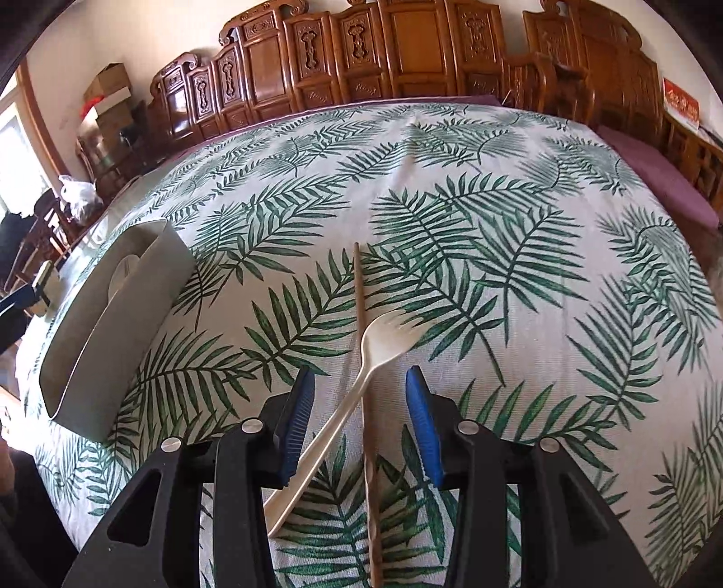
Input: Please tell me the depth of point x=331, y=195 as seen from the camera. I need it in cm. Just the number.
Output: 25.2
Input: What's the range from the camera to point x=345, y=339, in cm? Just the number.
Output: 15.5
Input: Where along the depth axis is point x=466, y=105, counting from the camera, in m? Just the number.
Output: 0.395
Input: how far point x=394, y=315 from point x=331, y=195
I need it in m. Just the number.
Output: 0.154
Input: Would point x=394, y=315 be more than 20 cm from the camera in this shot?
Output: No.
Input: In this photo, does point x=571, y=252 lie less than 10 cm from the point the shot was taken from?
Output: No.
